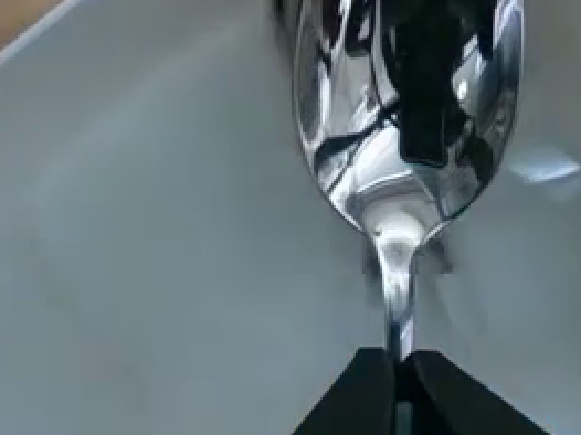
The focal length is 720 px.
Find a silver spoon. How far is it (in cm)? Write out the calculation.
Location: (405, 18)
Opposite edges: (296, 118), (515, 93)
Span in the image = √((515 − 296)² + (118 − 93)²) = 220 px
Physical span ≈ 3.4 cm
Distance from the camera = focal length × physical span ÷ span in the image = 720 × 3.4 ÷ 220 = 11.1 cm
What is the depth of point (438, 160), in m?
0.110
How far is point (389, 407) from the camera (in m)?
0.083
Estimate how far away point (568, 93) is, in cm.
15.8
